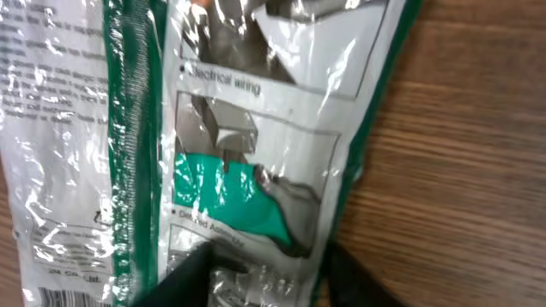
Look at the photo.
Estimate the camera's range to the spot at pixel <427, 207>. Use m. Reply in plain English. Looks like 0.08 meters.
What distance is the spot at pixel <203, 218> from the camera at in m? Reply in plain English. About 0.08 meters from the camera.
Compute the norm of the vector from the spot at pixel <157, 219> to the spot at pixel <203, 218>. Use m. Reply in plain English. Best guess: 0.02 meters.
